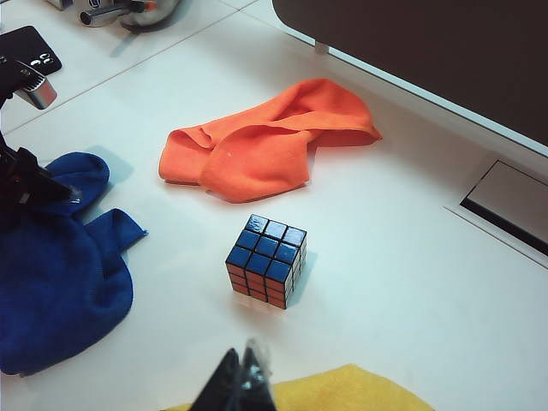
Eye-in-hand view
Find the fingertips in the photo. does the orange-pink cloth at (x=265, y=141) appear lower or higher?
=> Higher
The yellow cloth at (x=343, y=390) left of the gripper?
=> No
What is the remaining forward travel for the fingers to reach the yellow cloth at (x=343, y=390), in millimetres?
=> 118
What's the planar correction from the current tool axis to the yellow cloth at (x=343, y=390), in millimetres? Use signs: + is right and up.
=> 56, -193
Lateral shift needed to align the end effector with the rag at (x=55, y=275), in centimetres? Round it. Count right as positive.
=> -22
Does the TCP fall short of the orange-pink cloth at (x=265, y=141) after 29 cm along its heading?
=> Yes
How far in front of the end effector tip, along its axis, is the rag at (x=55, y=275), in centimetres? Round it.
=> 23
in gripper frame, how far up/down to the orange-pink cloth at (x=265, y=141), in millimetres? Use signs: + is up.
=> -102
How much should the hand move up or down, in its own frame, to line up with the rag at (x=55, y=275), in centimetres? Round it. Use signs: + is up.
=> -18
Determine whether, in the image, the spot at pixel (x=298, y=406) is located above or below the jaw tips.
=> Below
